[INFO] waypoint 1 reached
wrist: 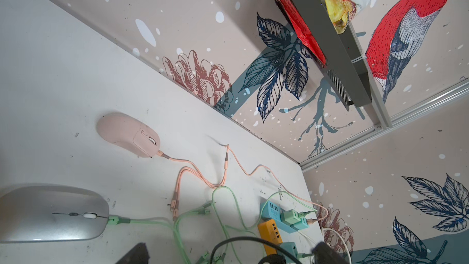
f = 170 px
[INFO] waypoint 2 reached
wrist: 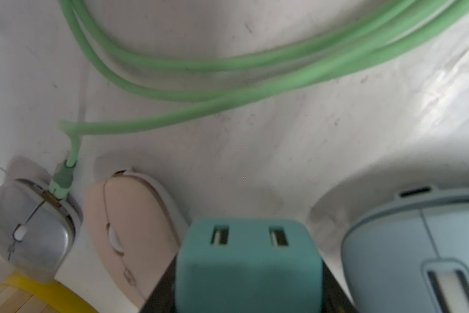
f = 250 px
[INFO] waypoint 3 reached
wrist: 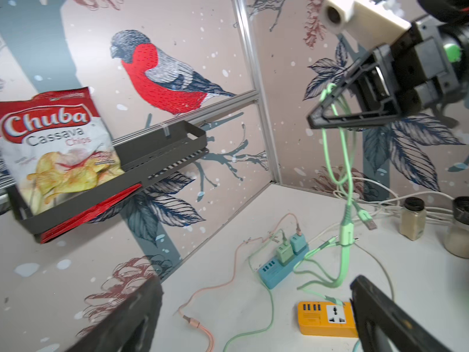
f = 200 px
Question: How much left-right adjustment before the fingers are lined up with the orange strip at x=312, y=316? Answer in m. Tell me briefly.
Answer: It comes to 0.12 m to the right.

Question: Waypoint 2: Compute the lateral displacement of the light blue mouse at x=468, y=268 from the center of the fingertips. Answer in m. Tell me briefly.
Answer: Just about 0.06 m to the right.

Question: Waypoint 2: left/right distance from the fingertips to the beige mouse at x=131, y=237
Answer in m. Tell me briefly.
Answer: Around 0.05 m to the left.

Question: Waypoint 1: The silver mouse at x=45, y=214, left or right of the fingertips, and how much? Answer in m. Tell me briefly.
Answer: Around 0.23 m to the left.

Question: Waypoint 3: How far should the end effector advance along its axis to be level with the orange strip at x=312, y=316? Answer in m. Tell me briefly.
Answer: Around 0.18 m forward.

